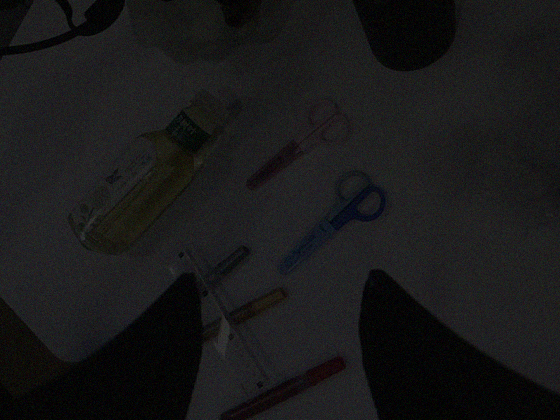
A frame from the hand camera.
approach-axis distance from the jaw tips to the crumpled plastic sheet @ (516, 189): 21.5 centimeters
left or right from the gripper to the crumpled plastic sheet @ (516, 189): right
